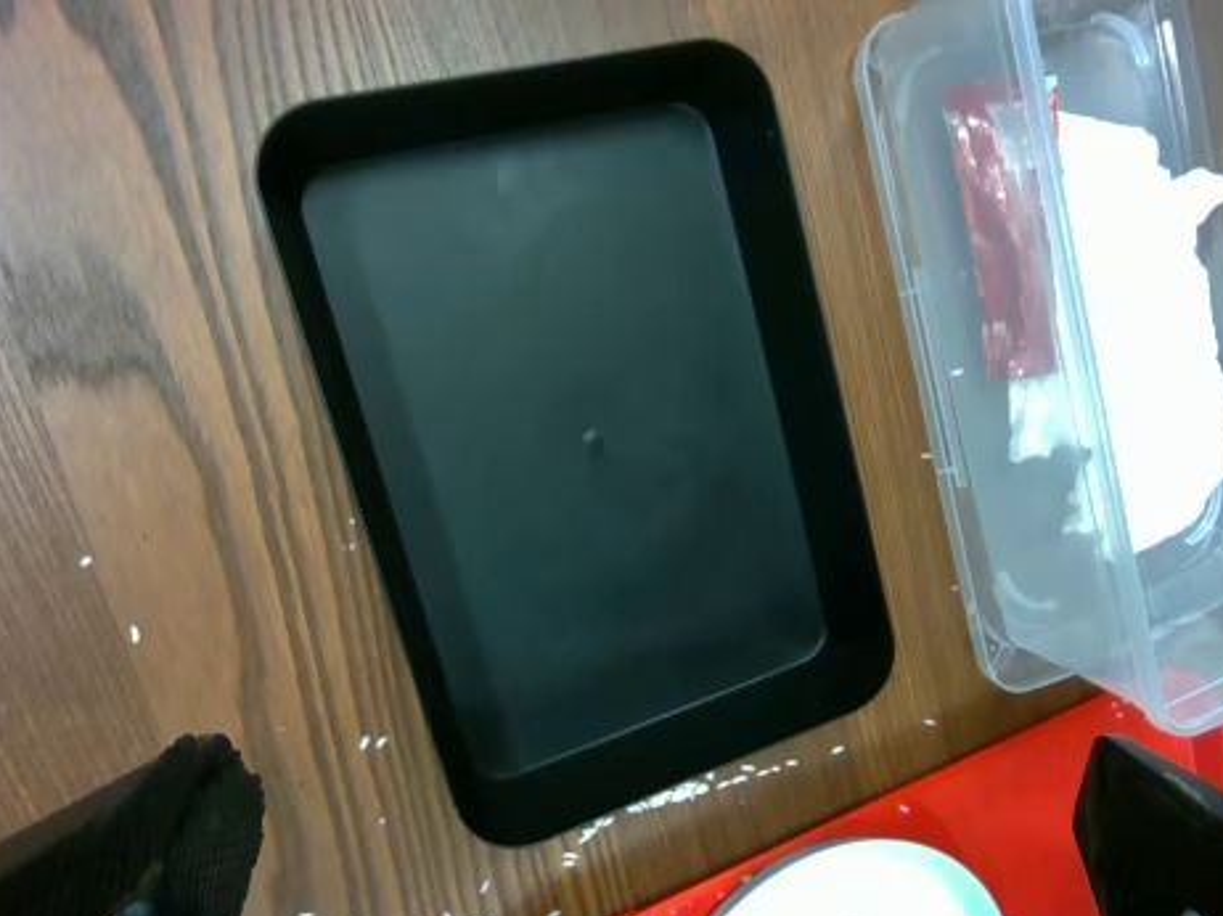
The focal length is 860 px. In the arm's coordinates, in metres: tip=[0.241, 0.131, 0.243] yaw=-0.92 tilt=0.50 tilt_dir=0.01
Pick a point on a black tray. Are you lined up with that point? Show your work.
Black tray: at (536, 223)
Where the gripper would land: (460, 525)
Error right in the picture ~ 0.029 m
Error up in the picture ~ 0.120 m
Picture right, in the arm's axes = (cos(yaw), sin(yaw)) = (cos(-0.92), sin(-0.92)) = (0.606, -0.796)
Picture up, in the arm's axes = (-sin(yaw), cos(yaw)) = (0.796, 0.606)
Move = error right * picture right + error up * picture up = 0.029 * (0.606, -0.796) + 0.120 * (0.796, 0.606) = (0.113, 0.050) m
Target = tip + move = (0.241, 0.131) + (0.113, 0.050) = (0.354, 0.181) m
Length of the move = sqrt(0.113**2 + 0.050**2) = 0.124 m
Lined up (within 0.02 m)? 0.124 >= 0.02, so no
